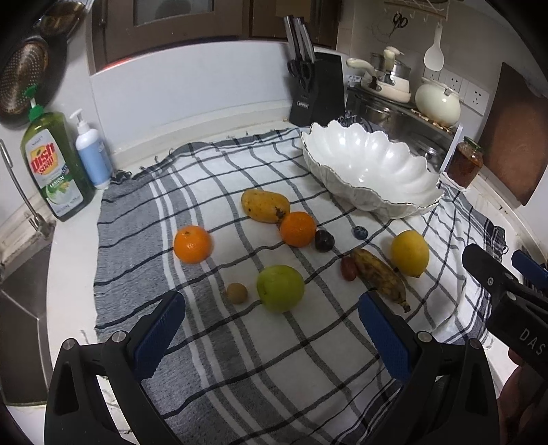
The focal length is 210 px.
the lemon at (410, 252) z distance from camera	22.0 centimetres
depth to the small brown fruit at (237, 293)	21.2 centimetres
depth of the green apple at (280, 288)	19.1 centimetres
spatial distance pixel (177, 183) to the green apple at (280, 288)	28.1 centimetres
the dark plum at (324, 241) z-depth	25.7 centimetres
the checked cloth at (239, 359)/the red grape at (348, 269) farther from lens	The red grape
